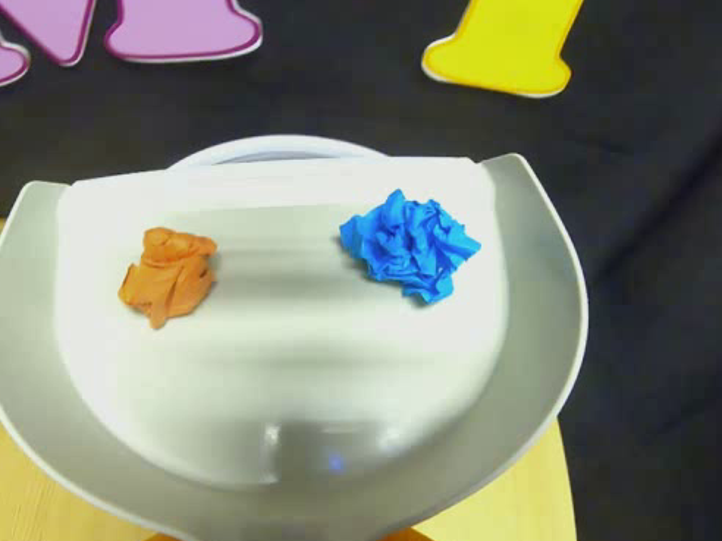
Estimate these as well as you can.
distance the crumpled orange paper at column 169, row 273 to the crumpled blue paper at column 411, row 242 (mm): 90
depth of the crumpled orange paper at column 169, row 273 (mm): 162
est. distance the white dustpan at column 282, row 352 to the spot at column 357, row 349 (mm): 26
the crumpled blue paper at column 411, row 242 depth (from camera) (mm): 172
